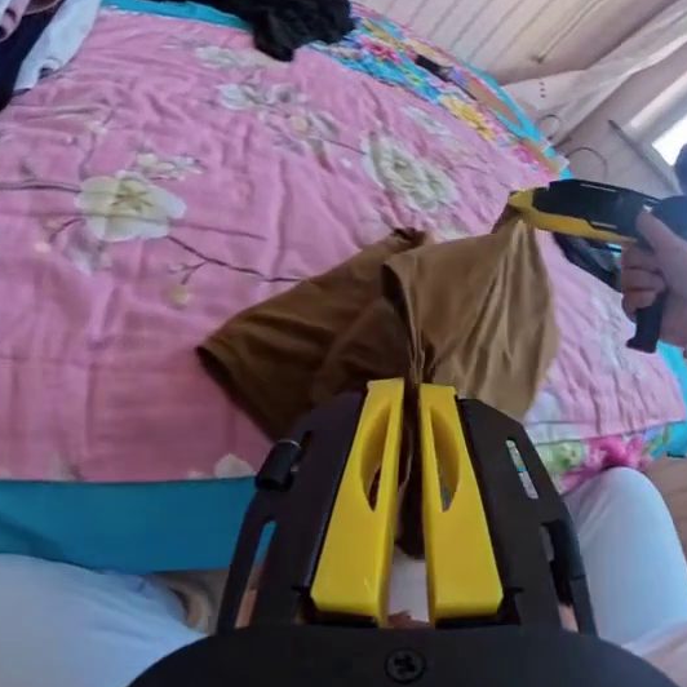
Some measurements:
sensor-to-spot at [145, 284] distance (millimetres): 271
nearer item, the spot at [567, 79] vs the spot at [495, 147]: spot at [495, 147]
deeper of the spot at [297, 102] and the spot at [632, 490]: spot at [297, 102]
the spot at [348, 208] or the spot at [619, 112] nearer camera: spot at [348, 208]
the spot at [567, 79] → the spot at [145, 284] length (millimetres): 2424
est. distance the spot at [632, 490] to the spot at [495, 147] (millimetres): 953
